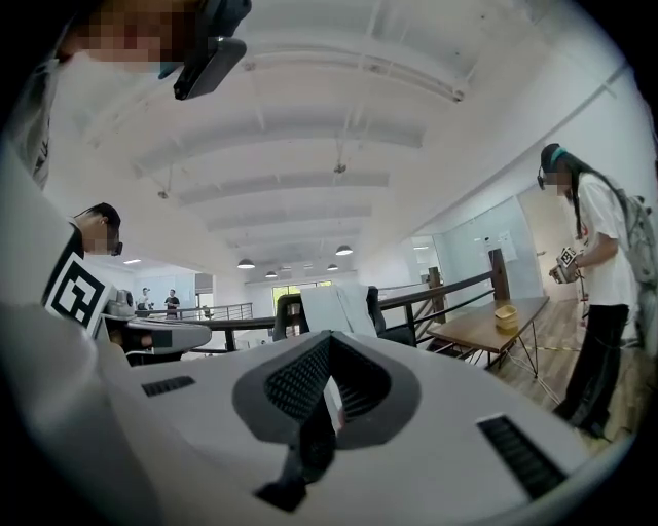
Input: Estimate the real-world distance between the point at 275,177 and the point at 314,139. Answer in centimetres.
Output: 132.9 centimetres.
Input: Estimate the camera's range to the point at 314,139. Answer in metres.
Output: 2.336 metres.
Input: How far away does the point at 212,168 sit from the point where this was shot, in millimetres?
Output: 2484 millimetres.
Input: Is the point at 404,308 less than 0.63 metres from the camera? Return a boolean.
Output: False
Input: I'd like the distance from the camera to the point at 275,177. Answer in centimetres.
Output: 320.3 centimetres.
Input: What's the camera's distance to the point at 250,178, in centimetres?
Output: 306.5 centimetres.
